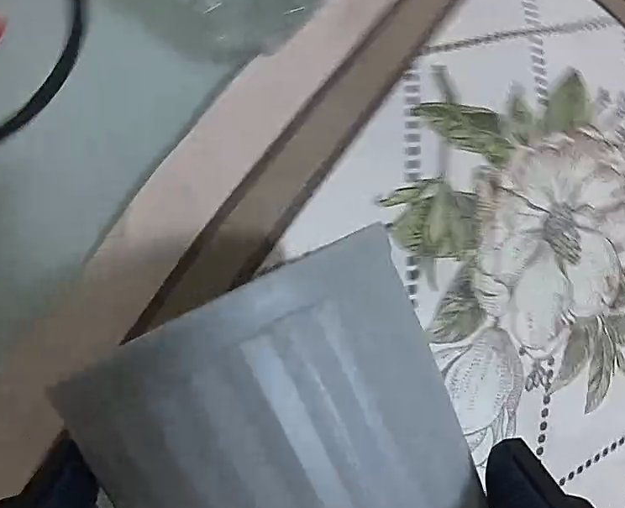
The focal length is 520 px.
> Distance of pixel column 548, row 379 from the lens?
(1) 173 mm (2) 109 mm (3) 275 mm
1
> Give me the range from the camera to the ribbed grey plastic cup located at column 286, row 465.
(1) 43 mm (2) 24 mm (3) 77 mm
3
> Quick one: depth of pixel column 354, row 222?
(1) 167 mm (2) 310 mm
1
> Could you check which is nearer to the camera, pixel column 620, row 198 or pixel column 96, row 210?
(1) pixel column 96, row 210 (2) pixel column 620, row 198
1
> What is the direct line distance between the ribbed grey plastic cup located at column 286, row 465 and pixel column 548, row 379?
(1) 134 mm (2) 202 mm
1
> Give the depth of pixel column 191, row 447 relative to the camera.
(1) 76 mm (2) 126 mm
1
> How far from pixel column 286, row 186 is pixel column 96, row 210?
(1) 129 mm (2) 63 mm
2
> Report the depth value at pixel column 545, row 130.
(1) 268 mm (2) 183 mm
2
